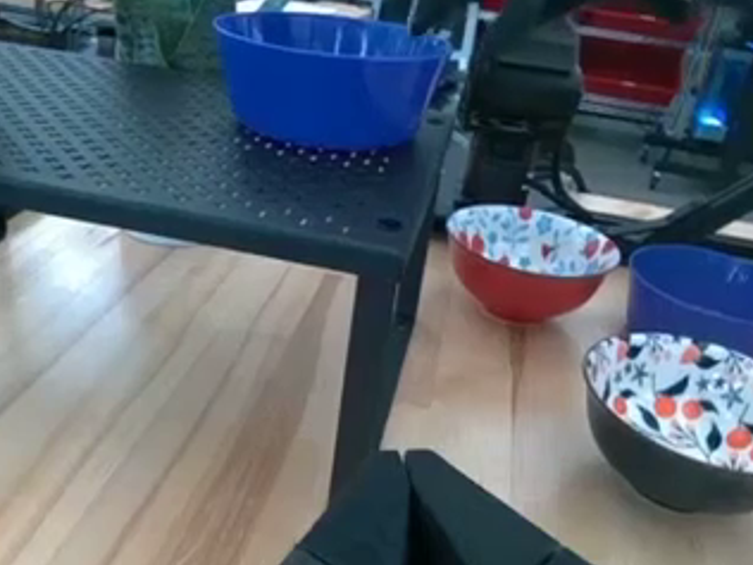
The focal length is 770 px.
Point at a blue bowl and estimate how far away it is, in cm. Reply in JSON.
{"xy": [327, 75], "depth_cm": 34.4}
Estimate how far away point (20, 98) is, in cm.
38.8
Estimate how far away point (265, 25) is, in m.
0.395
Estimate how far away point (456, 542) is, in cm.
7.7
